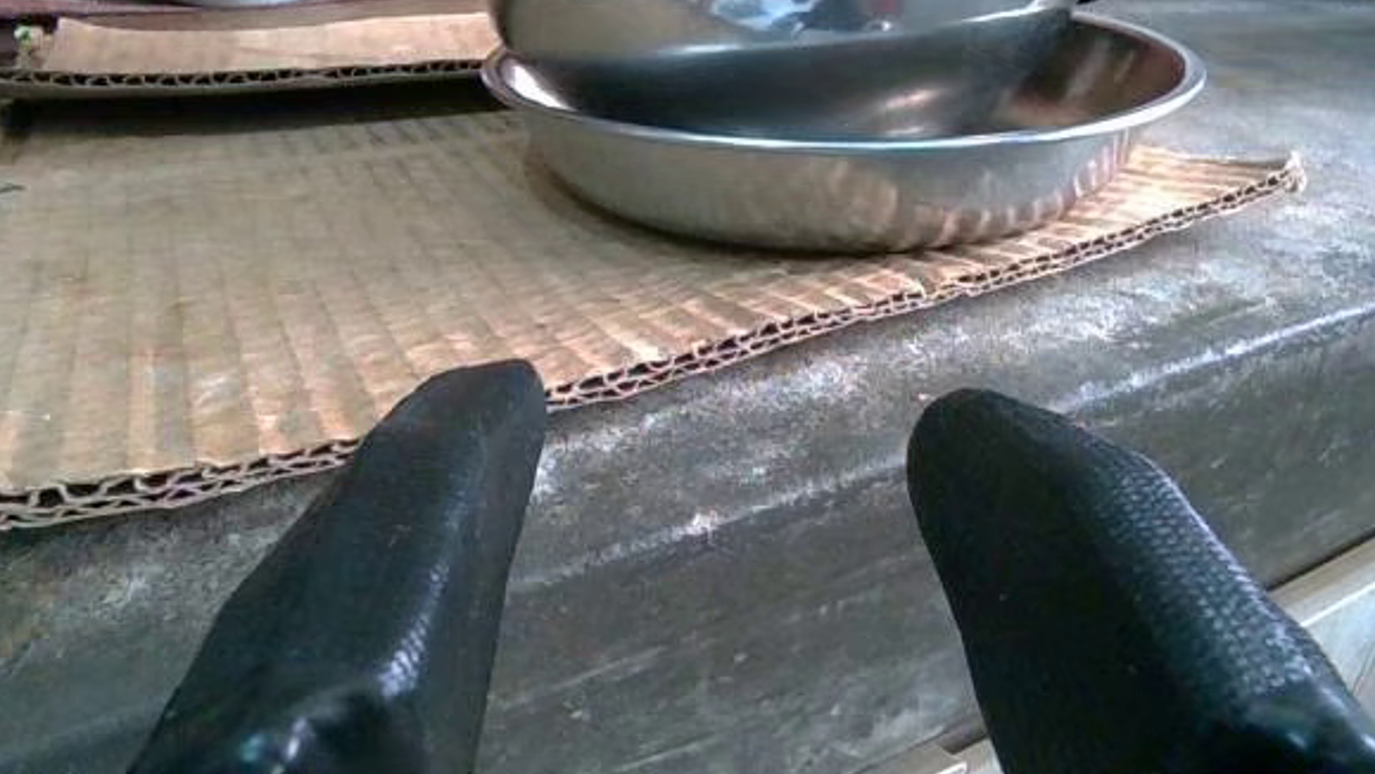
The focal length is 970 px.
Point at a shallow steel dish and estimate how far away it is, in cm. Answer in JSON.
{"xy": [939, 186], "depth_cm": 17.6}
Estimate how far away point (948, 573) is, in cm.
9.4
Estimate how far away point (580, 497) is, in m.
0.137
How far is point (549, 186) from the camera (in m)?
0.235
